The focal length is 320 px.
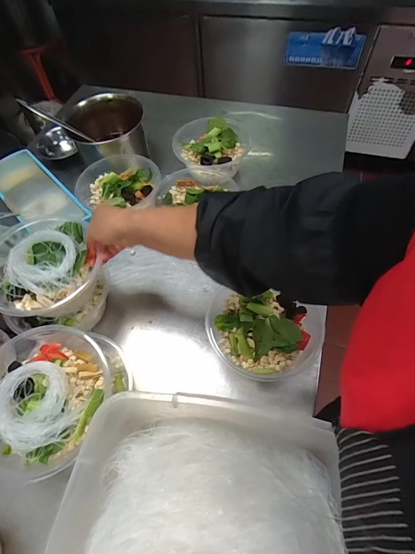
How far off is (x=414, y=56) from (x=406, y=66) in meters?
0.04

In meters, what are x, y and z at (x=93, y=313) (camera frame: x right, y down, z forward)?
(-0.190, 0.061, 0.534)

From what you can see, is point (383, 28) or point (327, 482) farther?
point (383, 28)

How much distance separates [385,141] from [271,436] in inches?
63.81

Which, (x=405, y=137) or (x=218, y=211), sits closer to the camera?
(x=218, y=211)

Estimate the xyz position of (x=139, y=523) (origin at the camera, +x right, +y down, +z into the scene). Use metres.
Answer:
(-0.065, 0.234, 0.303)

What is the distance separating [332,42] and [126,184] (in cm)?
123.4

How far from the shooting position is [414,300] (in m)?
0.21

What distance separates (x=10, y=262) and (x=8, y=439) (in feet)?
0.74

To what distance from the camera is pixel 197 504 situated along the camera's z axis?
30.8cm

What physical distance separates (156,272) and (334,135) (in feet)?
2.26

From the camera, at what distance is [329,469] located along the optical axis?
1.262 ft

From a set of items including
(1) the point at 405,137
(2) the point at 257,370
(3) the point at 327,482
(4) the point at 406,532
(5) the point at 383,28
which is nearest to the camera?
(4) the point at 406,532

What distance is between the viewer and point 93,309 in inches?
20.93

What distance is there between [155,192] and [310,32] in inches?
46.53

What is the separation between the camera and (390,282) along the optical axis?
0.734ft

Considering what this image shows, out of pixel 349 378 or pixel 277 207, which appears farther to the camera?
pixel 277 207

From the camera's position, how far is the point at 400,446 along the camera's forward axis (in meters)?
0.21

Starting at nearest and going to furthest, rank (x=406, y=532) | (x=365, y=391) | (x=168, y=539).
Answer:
(x=406, y=532) < (x=365, y=391) < (x=168, y=539)

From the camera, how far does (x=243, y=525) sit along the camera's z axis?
0.966 feet

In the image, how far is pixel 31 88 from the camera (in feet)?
5.91

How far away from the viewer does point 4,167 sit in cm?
67.0

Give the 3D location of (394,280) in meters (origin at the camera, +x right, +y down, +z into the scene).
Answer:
(0.129, 0.003, 0.220)
